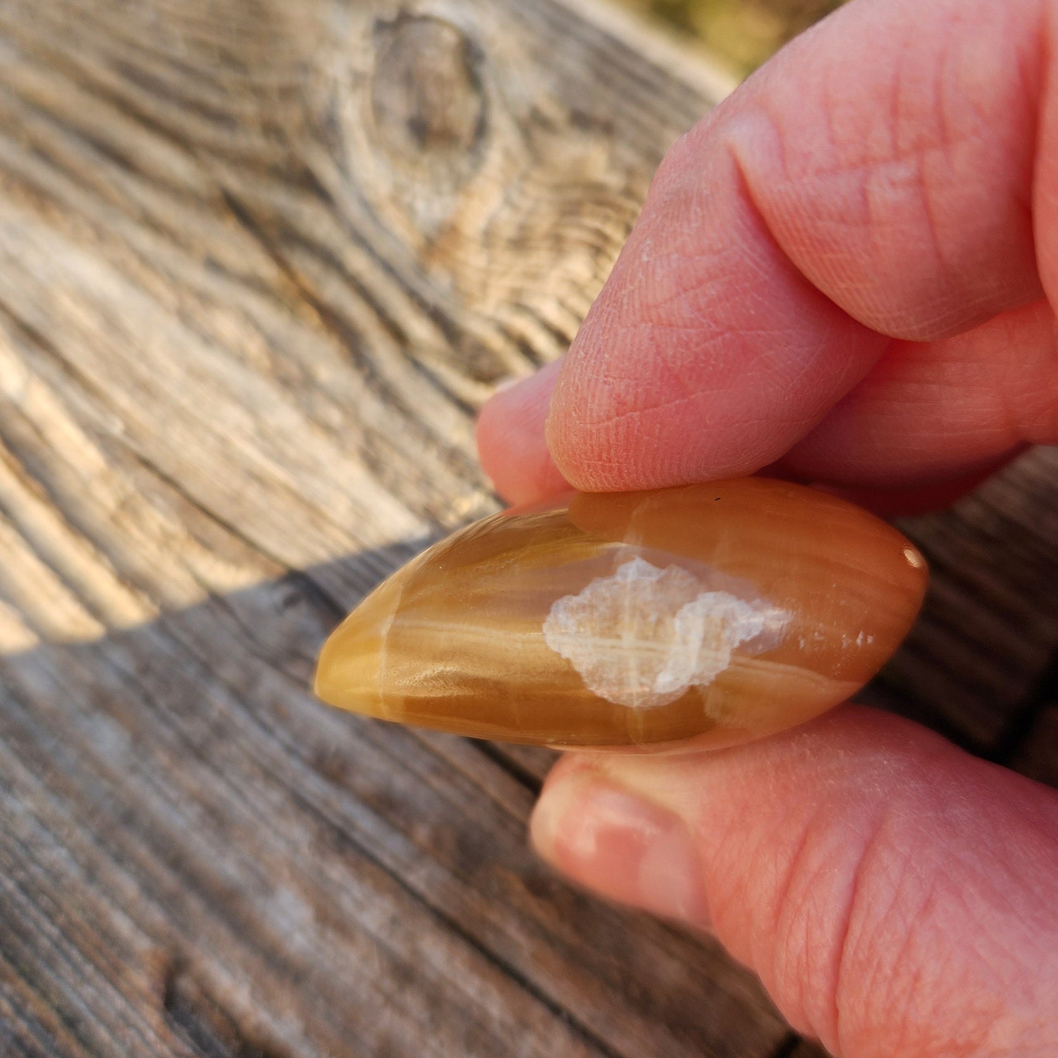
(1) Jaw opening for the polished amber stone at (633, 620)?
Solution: 1.9 cm
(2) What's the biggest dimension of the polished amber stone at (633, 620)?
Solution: 4.5 cm
